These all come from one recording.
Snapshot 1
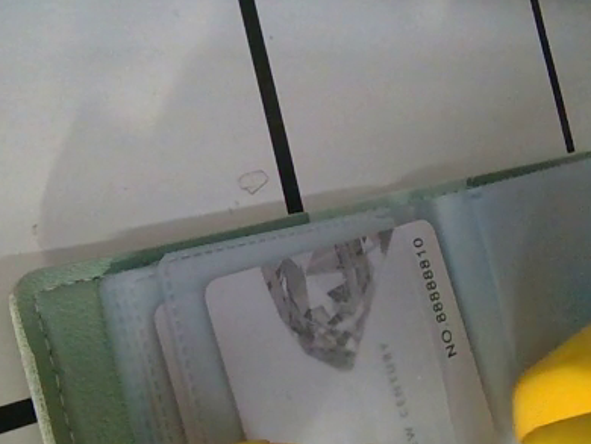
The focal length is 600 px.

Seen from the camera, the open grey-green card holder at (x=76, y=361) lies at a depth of 3 in.
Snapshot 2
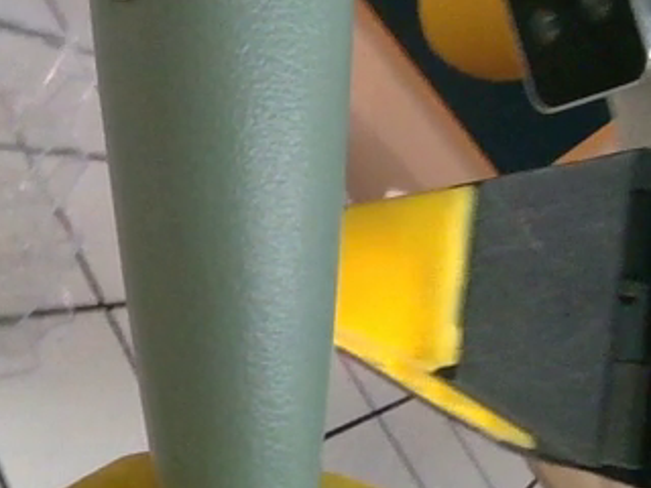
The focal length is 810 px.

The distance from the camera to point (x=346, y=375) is 21 in.
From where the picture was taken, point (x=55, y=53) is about 20 in away.
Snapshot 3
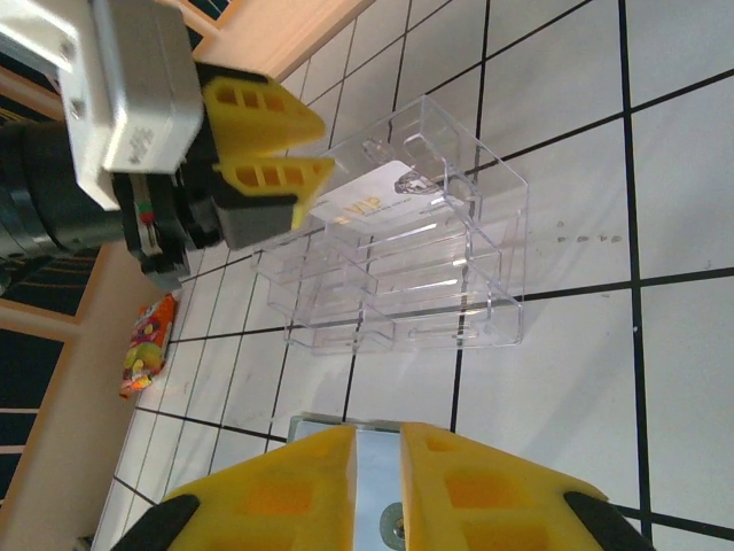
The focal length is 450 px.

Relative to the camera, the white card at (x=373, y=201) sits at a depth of 10 in.
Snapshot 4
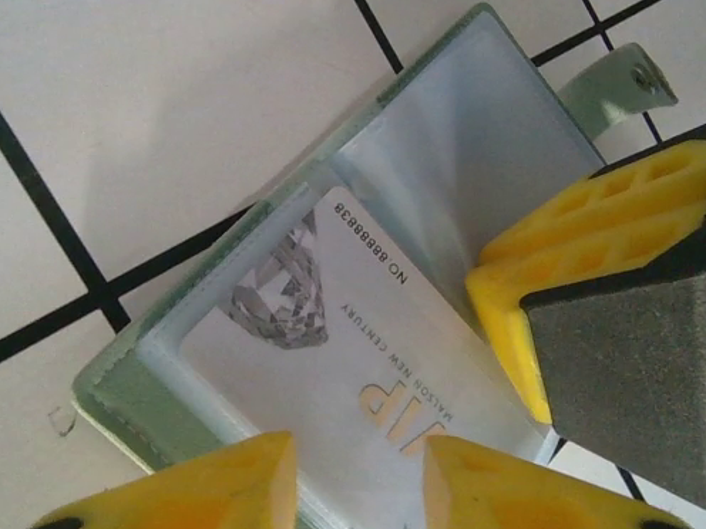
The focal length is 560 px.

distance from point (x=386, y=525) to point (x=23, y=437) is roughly 3 in
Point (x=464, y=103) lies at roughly 6 in from the camera.
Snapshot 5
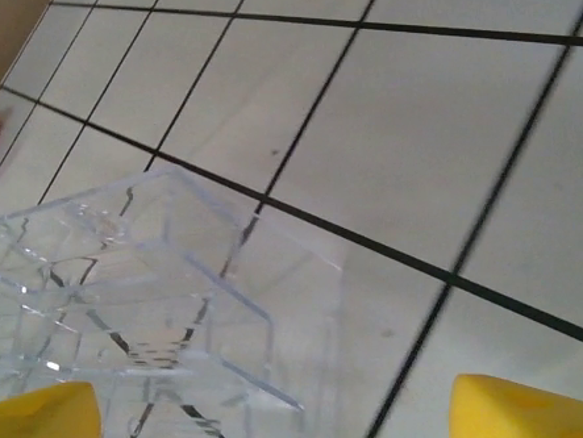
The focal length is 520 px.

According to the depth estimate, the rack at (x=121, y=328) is 11 in from the camera.
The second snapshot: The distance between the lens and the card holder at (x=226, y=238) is 2 in.
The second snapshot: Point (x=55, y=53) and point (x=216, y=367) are 19 in apart.
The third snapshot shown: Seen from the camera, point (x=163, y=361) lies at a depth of 26 in.
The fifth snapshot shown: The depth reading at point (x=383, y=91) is 9 in.
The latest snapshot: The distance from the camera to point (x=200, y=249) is 10 in.
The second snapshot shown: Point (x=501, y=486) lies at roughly 25 in from the camera.
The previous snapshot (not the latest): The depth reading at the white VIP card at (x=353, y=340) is 5 in.
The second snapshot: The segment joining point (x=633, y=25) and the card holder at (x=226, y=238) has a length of 6 in.
